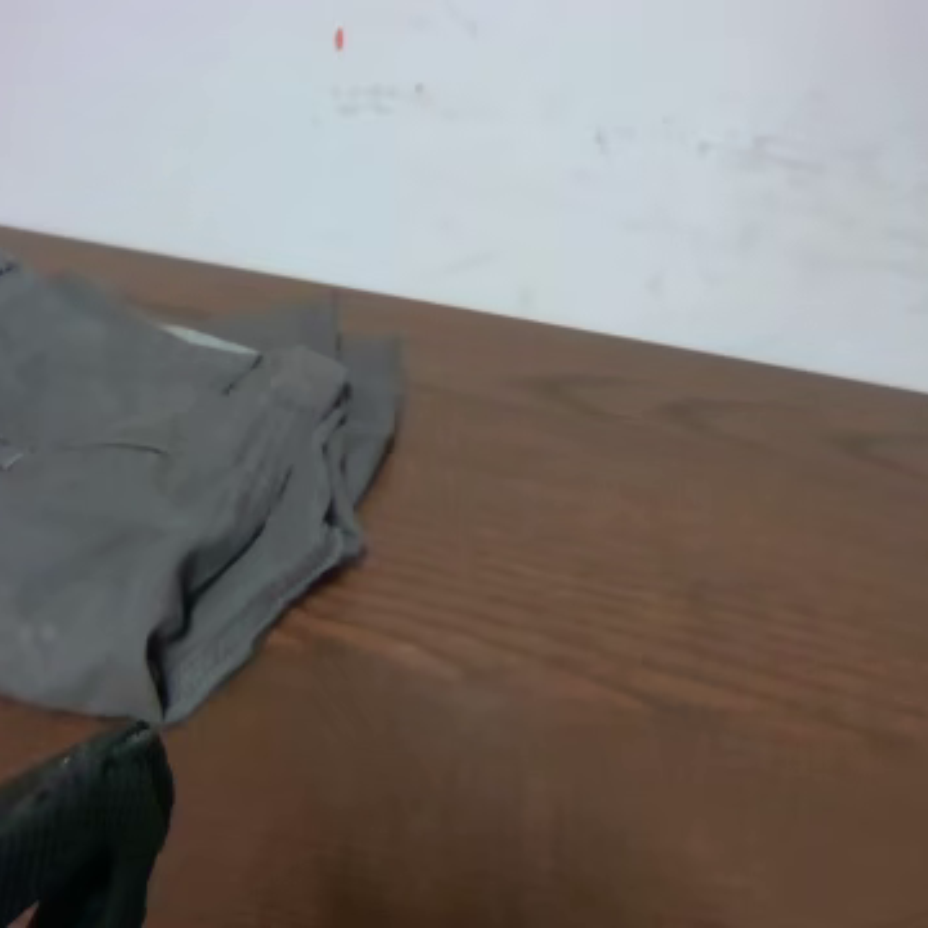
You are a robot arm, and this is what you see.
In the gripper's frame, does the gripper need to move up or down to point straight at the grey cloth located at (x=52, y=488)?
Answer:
down
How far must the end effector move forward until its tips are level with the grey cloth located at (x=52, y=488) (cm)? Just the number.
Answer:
23.4
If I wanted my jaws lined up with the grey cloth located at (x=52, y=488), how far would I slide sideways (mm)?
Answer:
211 left
